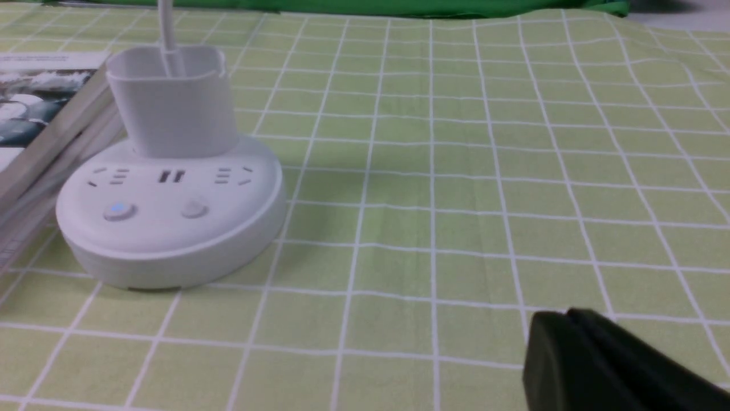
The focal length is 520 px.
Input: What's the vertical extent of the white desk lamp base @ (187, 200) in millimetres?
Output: I'd say 85 millimetres.
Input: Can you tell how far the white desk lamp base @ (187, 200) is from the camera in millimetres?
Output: Roughly 305 millimetres from the viewpoint.
